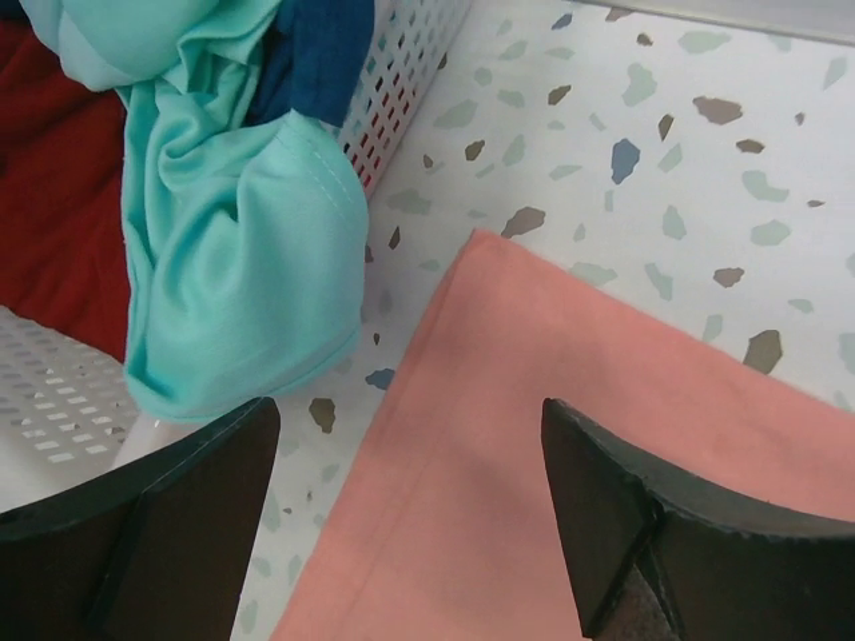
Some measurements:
How far must I translate sideways so my jaws align with the pink cloth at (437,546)?
-> 0.9 centimetres to the right
If the gripper were to line up with the teal shirt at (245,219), would it shift left or right?
a: left b: right
-> a
how much further does the gripper need to advance to be level with the teal shirt
a: 3.1 centimetres b: 4.8 centimetres
-> b
